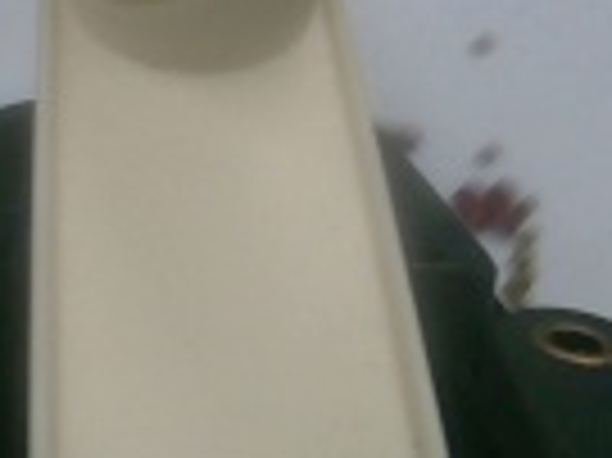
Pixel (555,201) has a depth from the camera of 10.6 inches.
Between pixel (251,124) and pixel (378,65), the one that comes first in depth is pixel (251,124).
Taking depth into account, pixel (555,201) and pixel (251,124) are 7.5 inches apart.
